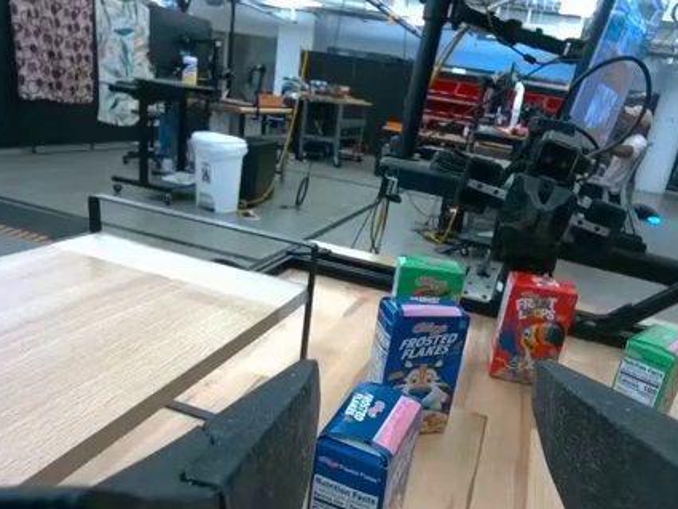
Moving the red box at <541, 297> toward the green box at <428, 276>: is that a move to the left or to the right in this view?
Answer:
Left
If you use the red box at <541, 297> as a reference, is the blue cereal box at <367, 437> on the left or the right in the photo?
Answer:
Left
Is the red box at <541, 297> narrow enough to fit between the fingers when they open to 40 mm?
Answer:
No
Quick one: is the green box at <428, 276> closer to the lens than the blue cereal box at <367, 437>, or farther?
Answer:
Farther
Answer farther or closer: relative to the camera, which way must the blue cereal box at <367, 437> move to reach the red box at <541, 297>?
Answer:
Farther
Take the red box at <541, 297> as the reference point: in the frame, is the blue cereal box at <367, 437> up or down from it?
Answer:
Down
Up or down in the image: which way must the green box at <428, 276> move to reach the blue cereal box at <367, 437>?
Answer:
Down
